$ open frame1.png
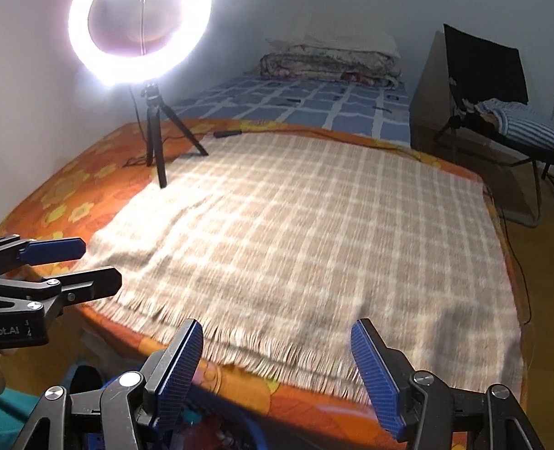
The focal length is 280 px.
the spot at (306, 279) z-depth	33.2 cm
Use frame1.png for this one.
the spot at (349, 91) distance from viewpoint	115.8 cm
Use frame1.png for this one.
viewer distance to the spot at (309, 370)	25.1 cm
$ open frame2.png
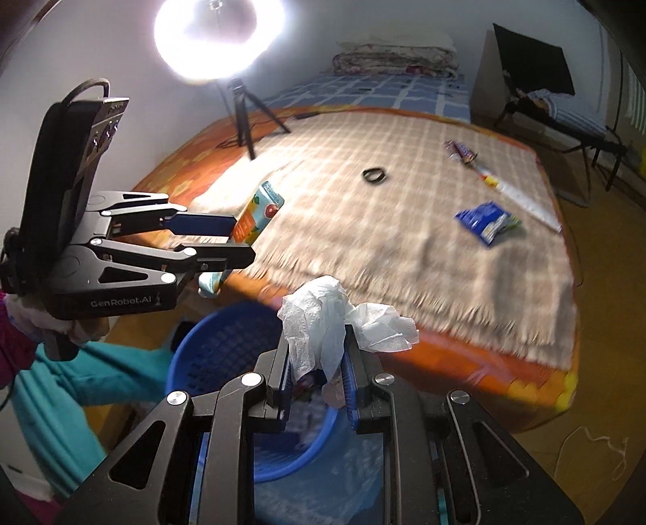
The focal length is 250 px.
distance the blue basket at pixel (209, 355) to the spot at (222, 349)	2.6 cm
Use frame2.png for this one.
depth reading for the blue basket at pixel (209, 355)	36.9 cm
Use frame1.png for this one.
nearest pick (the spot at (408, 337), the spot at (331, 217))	The spot at (408, 337)
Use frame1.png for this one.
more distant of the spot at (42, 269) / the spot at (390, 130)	The spot at (390, 130)
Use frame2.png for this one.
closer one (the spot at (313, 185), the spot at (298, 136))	The spot at (313, 185)
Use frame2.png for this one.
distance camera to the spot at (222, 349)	38.8 cm
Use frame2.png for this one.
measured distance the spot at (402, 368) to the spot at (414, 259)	12.6 cm
